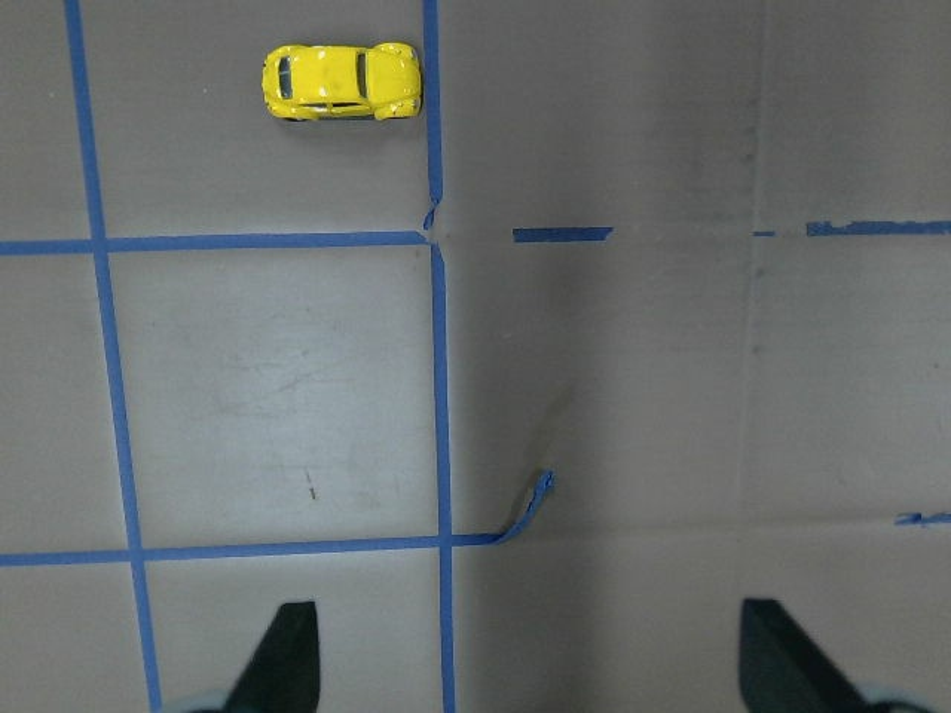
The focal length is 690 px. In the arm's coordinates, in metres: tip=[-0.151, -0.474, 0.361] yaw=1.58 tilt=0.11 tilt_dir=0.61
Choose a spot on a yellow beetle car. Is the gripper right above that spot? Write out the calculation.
Yellow beetle car: pixel (308, 82)
Where the gripper would land: (466, 341)
Gap right in the image ≈ -0.102 m
Gap up in the image ≈ 0.180 m
Image right, in the arm's axes = (cos(yaw), sin(yaw)) = (cos(1.58), sin(1.58)) = (-0.009, 1.000)
Image up, in the arm's axes = (-sin(yaw), cos(yaw)) = (-1.000, -0.009)
Move = gap right · image right + gap up · image up = -0.102 · (-0.009, 1.000) + 0.180 · (-1.000, -0.009) = (-0.179, -0.104) m
New position = tip + move = (-0.151, -0.474) + (-0.179, -0.104) = (-0.330, -0.578) m
Distance to move = √((-0.179)² + (-0.104)²) = 0.207 m
Lined up (within 0.02 m)? 0.207 ≥ 0.02, so no
